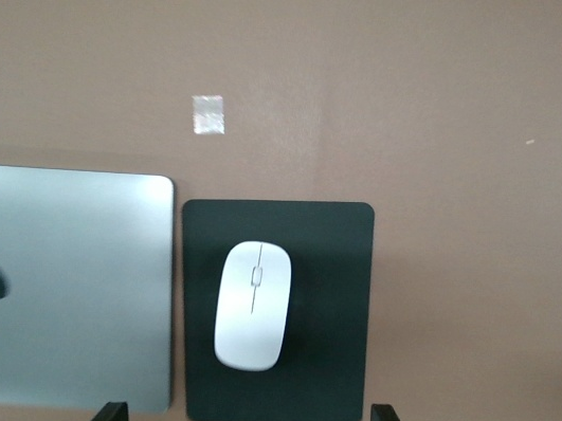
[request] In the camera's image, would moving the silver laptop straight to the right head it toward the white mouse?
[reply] Yes.
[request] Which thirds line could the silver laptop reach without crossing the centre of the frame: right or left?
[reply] Left.
